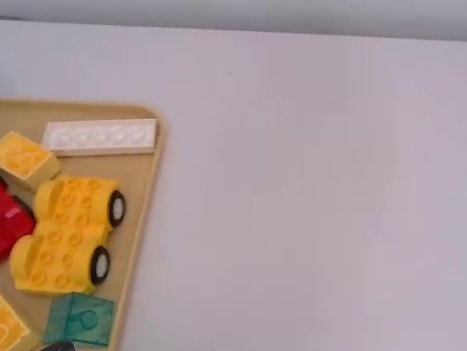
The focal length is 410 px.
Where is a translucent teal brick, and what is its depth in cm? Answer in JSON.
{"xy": [80, 321], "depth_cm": 27.3}
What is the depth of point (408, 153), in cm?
36.9
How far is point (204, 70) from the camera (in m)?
0.417
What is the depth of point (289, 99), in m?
0.399
